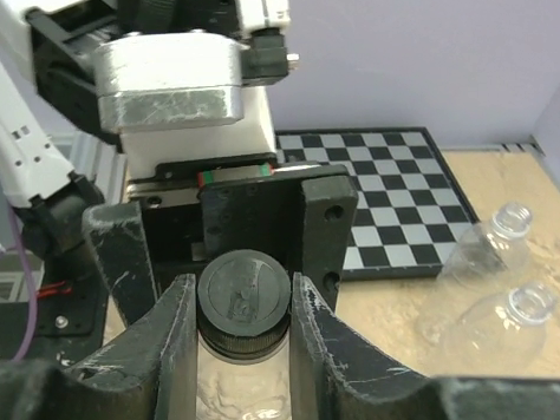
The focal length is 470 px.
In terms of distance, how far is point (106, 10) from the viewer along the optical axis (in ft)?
0.929

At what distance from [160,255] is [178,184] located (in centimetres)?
3.9

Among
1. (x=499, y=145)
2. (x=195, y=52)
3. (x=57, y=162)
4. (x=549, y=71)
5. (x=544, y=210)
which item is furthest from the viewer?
(x=499, y=145)

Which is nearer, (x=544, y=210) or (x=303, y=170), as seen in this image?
(x=303, y=170)

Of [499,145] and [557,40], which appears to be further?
[499,145]

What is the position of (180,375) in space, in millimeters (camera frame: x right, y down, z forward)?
(-16, 26, 71)

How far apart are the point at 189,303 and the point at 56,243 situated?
42.3 centimetres

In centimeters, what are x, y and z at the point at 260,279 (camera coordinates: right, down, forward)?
(-0.6, 2.0, 13.4)

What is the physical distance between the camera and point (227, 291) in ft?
0.425

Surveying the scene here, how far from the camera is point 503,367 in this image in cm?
40.3

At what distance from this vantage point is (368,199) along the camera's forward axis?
69.6cm

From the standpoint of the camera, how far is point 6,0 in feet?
0.877

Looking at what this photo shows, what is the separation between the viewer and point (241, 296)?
13.0 centimetres

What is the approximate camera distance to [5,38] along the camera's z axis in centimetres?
28.4

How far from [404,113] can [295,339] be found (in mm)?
796

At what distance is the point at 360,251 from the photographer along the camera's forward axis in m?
0.624

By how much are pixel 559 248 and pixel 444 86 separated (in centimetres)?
31.4

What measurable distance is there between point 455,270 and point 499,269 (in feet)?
0.139

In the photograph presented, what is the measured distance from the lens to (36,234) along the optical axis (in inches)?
18.54

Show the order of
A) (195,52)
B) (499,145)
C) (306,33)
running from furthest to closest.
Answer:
1. (499,145)
2. (306,33)
3. (195,52)

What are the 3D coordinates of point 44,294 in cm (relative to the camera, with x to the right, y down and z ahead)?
(-28.2, 10.1, 53.3)

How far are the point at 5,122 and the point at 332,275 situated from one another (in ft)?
1.244
